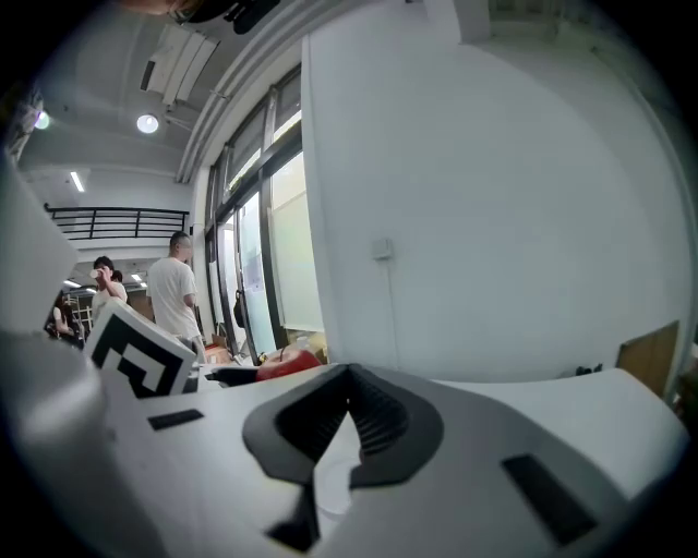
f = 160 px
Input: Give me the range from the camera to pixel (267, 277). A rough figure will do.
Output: 1.55 metres.
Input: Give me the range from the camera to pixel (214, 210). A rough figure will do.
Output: 2.49 metres.
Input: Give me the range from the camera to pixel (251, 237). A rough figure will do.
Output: 1.75 metres.
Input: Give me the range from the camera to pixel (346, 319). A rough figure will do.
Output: 0.78 metres.
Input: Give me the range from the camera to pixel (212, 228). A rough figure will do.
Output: 2.47 metres.
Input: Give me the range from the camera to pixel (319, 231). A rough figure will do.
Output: 0.81 metres.
